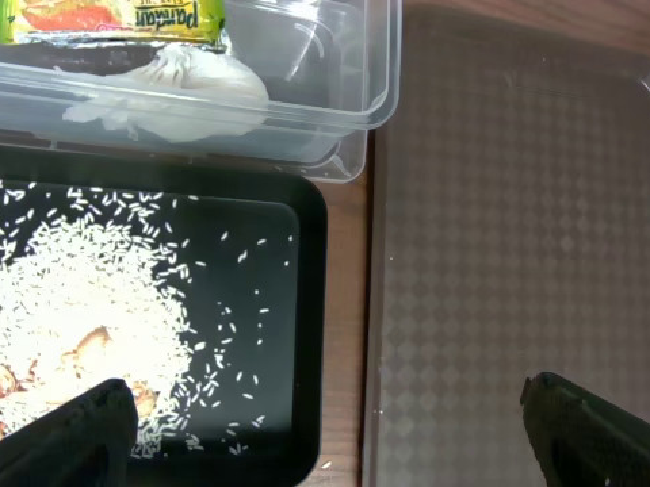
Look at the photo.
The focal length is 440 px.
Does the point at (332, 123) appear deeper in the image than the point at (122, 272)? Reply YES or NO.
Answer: NO
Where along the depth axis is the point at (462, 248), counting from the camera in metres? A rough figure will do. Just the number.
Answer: 0.34
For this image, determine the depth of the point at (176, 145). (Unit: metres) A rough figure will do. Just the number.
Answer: 0.28
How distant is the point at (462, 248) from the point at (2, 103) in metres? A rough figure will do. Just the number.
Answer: 0.30
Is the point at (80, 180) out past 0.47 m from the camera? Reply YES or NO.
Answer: NO
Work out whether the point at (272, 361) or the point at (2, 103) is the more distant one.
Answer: point at (272, 361)
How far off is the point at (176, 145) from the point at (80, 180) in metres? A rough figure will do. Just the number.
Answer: 0.06
